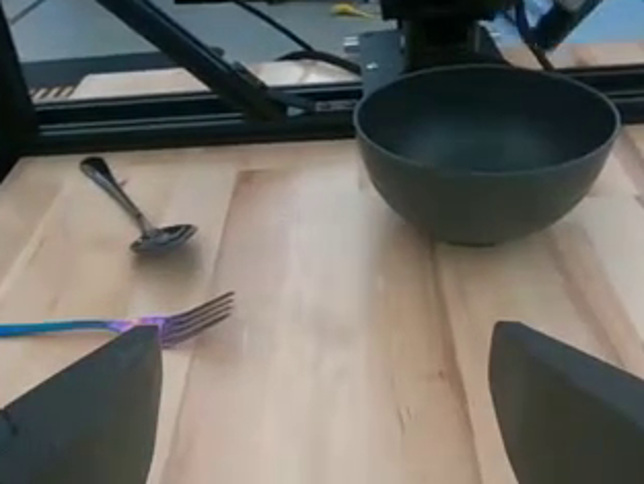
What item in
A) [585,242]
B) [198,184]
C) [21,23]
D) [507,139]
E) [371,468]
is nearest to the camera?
[371,468]

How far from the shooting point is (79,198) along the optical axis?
494 mm

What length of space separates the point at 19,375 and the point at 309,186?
237 millimetres

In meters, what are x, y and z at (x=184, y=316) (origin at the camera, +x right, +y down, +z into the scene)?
(-0.079, 0.042, 0.377)

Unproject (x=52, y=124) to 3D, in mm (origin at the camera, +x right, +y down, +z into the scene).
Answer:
(-237, -103, 568)

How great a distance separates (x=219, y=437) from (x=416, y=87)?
10.26 inches

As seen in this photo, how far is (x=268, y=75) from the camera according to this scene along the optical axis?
65.8 cm

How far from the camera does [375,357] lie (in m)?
0.347

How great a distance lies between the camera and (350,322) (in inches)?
14.57

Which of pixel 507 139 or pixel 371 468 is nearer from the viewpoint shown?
pixel 371 468

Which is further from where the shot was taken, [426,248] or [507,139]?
[507,139]

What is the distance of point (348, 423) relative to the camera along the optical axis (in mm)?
314

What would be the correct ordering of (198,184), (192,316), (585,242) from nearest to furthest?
(192,316) < (585,242) < (198,184)

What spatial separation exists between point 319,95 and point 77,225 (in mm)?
233

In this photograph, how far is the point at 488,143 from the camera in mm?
460

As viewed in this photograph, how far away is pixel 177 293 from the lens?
15.63 inches

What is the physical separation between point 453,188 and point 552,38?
0.088m

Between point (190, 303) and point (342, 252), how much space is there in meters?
0.101

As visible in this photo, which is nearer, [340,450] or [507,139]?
[340,450]

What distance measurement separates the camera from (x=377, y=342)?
357mm

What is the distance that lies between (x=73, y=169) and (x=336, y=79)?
0.827ft

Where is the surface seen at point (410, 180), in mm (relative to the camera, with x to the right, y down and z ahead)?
(46, -33, 361)

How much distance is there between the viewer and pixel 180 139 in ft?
1.797
